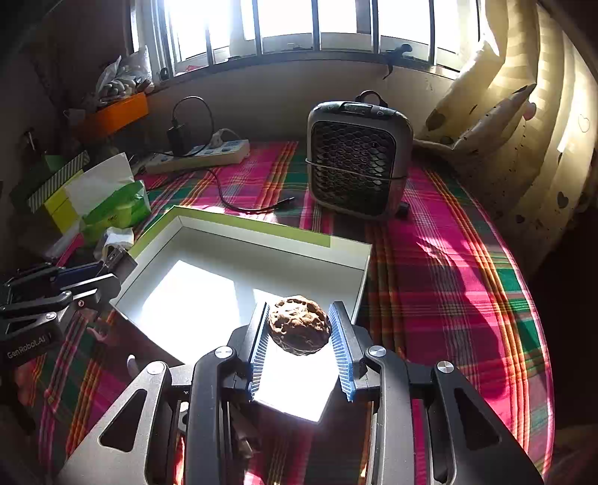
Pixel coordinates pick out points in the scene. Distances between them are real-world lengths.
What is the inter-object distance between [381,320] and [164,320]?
0.654 feet

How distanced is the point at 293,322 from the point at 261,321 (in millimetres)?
14

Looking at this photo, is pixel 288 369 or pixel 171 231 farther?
pixel 171 231

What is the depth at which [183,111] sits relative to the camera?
1.662 ft

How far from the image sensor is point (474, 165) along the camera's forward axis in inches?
15.38

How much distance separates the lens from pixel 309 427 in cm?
12.5

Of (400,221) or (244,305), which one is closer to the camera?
(244,305)

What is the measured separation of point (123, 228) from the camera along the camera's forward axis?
287mm

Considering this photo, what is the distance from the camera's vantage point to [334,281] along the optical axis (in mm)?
210

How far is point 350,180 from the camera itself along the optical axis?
238mm

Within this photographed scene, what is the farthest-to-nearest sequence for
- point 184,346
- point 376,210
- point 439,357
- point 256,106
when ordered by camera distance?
point 256,106, point 376,210, point 184,346, point 439,357

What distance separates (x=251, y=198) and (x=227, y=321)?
0.192 meters

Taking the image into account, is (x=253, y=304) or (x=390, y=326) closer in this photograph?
(x=390, y=326)

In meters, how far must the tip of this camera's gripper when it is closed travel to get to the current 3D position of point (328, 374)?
0.063

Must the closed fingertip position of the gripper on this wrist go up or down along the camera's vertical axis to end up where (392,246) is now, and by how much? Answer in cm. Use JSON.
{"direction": "up", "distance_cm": 4.1}

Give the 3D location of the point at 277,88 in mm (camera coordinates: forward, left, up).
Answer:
(454, 47, 391)

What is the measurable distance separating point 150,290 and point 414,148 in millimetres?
516

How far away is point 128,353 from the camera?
162 millimetres

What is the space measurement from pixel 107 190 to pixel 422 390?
1.450ft

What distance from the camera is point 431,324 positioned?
0.170 m

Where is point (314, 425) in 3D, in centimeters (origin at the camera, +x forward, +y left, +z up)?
(12.6, -1.2, -12.2)

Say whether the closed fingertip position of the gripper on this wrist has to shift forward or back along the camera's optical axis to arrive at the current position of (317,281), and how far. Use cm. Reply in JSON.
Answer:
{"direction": "forward", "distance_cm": 8.1}

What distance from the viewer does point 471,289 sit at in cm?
18.9

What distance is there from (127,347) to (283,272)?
17.9 cm

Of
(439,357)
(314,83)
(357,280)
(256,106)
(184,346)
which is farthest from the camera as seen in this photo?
(256,106)

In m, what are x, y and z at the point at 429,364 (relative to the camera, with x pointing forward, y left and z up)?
(0.146, -0.107, -0.092)

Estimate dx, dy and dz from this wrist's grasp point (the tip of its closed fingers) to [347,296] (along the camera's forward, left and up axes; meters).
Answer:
(0.068, -0.044, -0.004)
